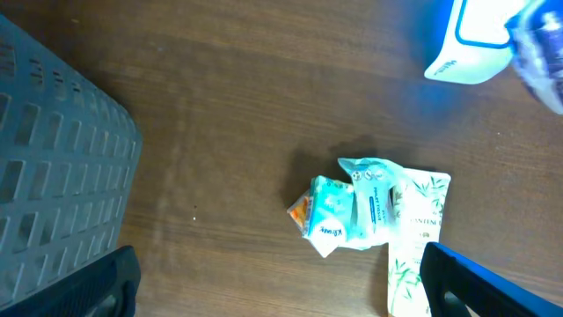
fingertips to the packet at 374,173, forward component along the gripper's pointing direction only? -> roughly 24.0 centimetres
How far off are the gripper fingertips from the grey crate at 71,139? -> roughly 22.1 centimetres
How far is the packet at 374,173 laterally from where the fingertips are? -> right by 11.5 centimetres
